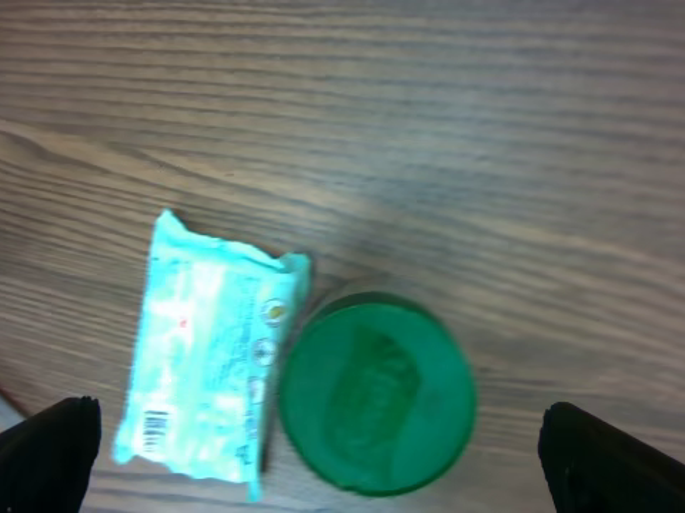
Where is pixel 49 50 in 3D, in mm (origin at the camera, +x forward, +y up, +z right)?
(236, 109, -155)

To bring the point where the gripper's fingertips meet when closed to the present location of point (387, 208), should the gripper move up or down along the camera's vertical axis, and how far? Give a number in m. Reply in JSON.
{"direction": "up", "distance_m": 0.058}

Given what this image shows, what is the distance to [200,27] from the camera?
0.232 m

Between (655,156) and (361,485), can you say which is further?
(655,156)

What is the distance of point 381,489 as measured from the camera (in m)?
0.151

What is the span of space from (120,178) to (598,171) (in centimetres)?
24.0

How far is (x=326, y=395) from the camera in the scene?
151mm

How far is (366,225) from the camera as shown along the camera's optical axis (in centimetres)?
23.3

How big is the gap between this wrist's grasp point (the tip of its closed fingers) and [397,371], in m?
0.060

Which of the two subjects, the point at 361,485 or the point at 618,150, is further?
the point at 618,150

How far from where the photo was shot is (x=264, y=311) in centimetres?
21.0

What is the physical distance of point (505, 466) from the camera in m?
0.235

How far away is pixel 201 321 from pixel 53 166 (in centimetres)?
12.0

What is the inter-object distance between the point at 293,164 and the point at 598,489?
0.621 feet

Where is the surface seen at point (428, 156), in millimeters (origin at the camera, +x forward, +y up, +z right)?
(231, 50, 42)

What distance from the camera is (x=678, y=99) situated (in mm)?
225

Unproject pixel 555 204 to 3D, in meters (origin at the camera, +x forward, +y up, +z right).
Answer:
(0.229, 0.025, 0.104)

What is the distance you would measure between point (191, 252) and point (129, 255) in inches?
1.90

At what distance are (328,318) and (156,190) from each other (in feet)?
0.450

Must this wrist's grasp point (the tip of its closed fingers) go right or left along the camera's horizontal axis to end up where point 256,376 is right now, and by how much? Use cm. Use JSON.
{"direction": "left", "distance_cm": 3.6}

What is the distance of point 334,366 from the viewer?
0.151 meters

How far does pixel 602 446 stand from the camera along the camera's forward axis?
3.02 inches

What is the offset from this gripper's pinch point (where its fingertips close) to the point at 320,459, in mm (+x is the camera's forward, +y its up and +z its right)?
(57, -32, -3)

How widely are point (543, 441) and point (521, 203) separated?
0.507 feet

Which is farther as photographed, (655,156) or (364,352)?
(655,156)
